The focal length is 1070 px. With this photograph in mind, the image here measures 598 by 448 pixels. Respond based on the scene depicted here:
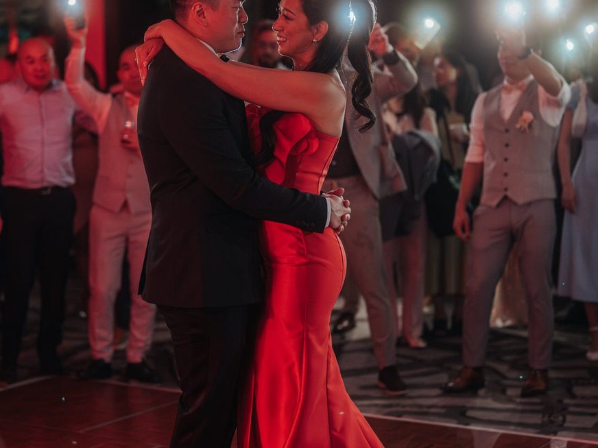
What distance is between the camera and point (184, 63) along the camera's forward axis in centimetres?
277

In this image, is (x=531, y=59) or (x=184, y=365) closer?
(x=184, y=365)

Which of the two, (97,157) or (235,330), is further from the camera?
(97,157)

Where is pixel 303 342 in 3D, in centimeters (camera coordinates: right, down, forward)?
(1, 32, 287)

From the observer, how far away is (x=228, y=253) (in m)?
2.81

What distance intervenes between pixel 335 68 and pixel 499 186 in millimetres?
2205

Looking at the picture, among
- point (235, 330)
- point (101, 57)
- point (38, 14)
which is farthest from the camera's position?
point (38, 14)

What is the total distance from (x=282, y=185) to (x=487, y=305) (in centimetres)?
248

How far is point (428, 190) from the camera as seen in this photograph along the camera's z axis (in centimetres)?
644

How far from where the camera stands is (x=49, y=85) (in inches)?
215

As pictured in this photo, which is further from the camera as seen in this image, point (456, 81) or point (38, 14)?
point (38, 14)

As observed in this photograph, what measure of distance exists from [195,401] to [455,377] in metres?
2.80

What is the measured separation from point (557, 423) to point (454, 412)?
0.44 metres

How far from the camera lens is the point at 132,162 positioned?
5.38m

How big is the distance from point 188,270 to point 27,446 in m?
1.79

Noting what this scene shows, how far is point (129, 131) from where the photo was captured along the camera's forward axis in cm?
530

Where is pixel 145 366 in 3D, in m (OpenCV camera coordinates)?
(-0.77, 0.72, 5.34)

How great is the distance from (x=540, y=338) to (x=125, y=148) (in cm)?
221

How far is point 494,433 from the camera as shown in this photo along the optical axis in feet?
14.5

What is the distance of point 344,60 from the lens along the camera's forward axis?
4712 mm

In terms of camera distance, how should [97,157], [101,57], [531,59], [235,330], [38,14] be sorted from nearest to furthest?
[235,330] → [531,59] → [97,157] → [101,57] → [38,14]

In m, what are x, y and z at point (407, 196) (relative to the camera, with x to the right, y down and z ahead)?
(0.61, -0.16, 6.08)

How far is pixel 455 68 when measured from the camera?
697 centimetres
